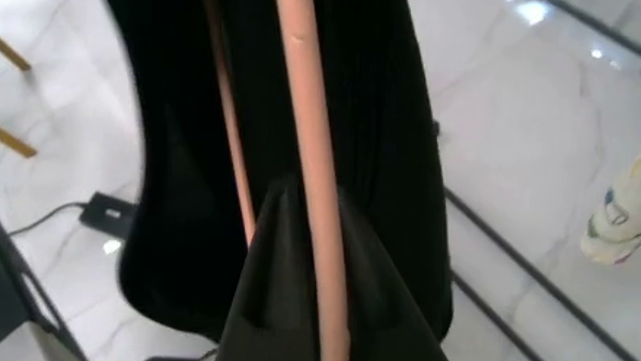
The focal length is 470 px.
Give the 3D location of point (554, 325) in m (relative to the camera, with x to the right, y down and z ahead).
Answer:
(0.503, 0.316, 1.074)

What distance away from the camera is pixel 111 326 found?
1124 mm

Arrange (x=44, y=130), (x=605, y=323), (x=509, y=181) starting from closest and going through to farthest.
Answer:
(x=605, y=323) → (x=509, y=181) → (x=44, y=130)

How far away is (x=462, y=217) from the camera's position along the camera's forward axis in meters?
1.22

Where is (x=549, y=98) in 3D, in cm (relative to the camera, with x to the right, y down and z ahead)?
(63.0, -22.7, 139.4)

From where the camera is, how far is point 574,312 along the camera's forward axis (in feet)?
3.54

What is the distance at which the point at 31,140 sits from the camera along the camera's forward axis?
1.46 meters

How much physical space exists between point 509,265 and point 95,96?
134.7 centimetres

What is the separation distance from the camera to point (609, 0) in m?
1.44

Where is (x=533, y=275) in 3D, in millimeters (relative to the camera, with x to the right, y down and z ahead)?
(482, 219, 1131)

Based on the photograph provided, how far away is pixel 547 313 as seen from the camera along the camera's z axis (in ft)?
3.57

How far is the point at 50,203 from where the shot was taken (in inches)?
52.24

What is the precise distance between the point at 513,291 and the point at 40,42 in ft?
5.89

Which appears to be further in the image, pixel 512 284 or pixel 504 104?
pixel 504 104

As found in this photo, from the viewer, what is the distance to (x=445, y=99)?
1.42 meters

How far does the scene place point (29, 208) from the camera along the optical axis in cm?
132.5

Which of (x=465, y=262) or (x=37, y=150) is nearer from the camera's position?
(x=465, y=262)

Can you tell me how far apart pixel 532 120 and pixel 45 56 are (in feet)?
5.41

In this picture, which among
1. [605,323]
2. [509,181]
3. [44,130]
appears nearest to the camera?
[605,323]

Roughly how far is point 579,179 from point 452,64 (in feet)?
1.60

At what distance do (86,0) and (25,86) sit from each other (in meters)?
0.45

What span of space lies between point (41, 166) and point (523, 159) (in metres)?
1.41

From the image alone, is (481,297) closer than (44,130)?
Yes
